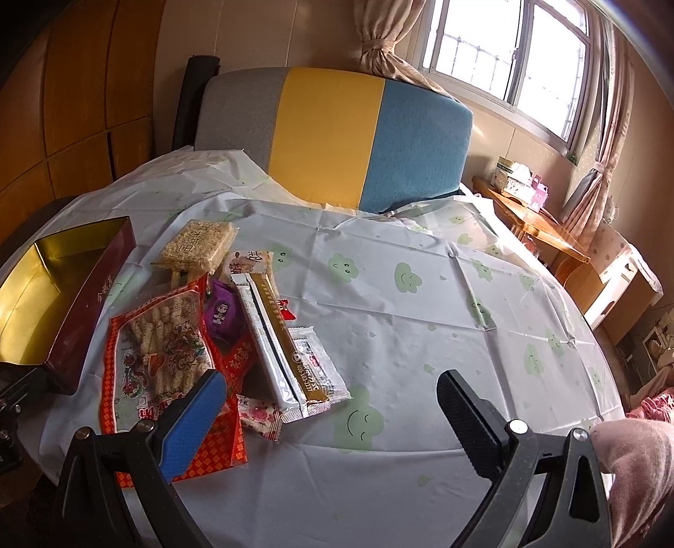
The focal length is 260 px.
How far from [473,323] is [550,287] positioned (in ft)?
1.140

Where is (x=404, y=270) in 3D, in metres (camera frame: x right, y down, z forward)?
(0.113, -0.037, 0.389)

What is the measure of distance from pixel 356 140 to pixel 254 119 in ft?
1.346

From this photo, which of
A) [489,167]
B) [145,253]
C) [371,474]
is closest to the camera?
[371,474]

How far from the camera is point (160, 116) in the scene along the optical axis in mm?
982

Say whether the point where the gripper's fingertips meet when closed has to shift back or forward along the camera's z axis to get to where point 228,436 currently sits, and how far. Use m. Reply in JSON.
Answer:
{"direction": "forward", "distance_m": 0.029}

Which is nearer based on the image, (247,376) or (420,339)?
(247,376)

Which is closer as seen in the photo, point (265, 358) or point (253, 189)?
point (265, 358)

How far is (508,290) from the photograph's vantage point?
407mm

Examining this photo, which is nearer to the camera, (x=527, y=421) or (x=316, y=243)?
(x=527, y=421)

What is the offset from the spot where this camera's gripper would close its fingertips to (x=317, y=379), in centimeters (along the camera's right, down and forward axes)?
(-1.3, 3.6, 8.2)

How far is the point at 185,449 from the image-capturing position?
6.6cm

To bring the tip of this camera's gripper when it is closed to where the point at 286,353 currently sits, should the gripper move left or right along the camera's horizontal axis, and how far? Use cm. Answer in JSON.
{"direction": "left", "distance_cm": 3.9}

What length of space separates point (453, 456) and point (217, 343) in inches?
10.15

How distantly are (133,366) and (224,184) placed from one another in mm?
497

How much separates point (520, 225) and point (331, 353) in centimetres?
87.6

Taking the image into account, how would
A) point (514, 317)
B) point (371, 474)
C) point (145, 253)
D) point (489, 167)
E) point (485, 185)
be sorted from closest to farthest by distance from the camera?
1. point (371, 474)
2. point (145, 253)
3. point (514, 317)
4. point (485, 185)
5. point (489, 167)

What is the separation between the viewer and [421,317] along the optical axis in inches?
12.66

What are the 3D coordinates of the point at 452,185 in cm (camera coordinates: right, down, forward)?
(48.1, -43.0, 88.1)

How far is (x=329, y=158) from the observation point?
0.873m

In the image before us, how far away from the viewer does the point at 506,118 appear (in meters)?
0.869

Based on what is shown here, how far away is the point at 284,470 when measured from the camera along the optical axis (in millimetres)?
165

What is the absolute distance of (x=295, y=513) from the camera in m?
0.140

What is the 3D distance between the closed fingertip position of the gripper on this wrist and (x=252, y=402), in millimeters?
103

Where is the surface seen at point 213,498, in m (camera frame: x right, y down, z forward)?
(-0.088, 0.153, 0.134)

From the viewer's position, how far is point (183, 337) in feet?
0.662

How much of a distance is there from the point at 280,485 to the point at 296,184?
0.971 meters
